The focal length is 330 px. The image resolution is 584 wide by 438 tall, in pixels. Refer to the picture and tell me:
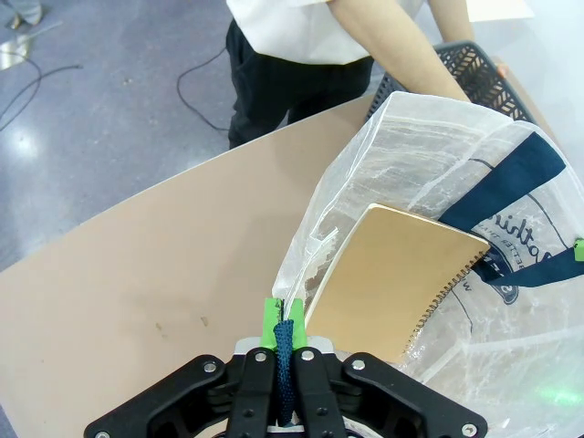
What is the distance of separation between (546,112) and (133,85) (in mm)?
1865

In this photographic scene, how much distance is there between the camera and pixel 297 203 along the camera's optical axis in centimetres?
44.6

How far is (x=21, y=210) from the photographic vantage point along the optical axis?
121.0 centimetres

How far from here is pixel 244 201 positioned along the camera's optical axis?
436 mm

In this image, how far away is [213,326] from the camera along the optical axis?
38.9 cm

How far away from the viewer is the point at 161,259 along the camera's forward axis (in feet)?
1.32

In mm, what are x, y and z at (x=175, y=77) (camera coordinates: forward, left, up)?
(1476, 549, 744)

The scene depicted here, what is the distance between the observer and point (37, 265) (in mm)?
374

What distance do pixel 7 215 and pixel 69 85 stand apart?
75.7cm

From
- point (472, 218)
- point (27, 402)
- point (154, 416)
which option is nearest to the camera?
point (154, 416)

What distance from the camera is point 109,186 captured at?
1.29 meters

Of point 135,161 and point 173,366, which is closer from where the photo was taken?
point 173,366

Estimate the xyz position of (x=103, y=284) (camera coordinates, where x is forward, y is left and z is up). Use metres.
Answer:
(0.382, 0.237, -0.076)

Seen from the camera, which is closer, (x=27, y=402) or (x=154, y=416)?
(x=154, y=416)

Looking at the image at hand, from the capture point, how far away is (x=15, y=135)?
128.5cm

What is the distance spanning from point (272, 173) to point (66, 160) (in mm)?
1341

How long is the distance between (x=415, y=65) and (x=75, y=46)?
1984mm
